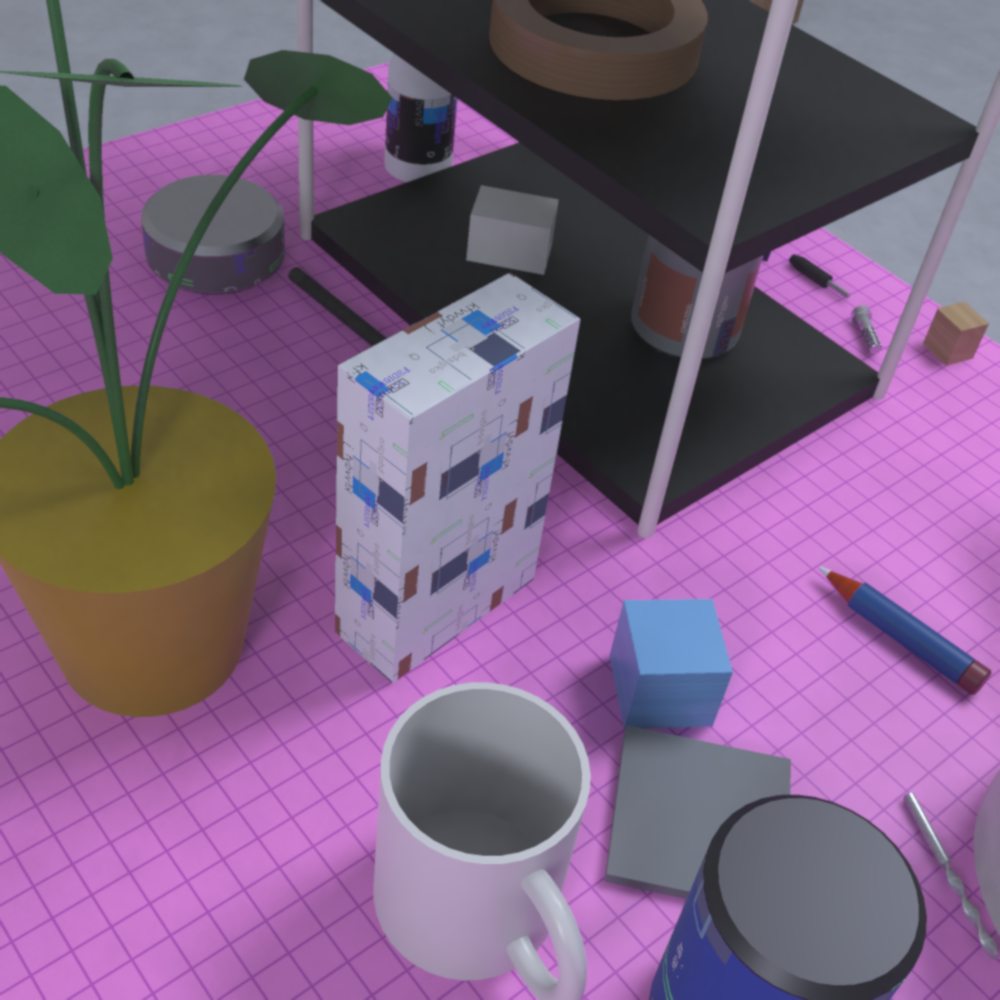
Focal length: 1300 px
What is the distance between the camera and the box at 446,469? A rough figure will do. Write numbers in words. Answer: fifty-two centimetres
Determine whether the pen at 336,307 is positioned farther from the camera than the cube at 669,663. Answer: yes
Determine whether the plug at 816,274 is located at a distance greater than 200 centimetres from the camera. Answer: no
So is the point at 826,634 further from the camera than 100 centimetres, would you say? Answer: no
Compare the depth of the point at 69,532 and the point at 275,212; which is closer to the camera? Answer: the point at 69,532
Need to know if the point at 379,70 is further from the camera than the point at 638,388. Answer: yes
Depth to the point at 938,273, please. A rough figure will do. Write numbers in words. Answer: two hundred one centimetres
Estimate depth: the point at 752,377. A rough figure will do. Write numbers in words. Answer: seventy-six centimetres
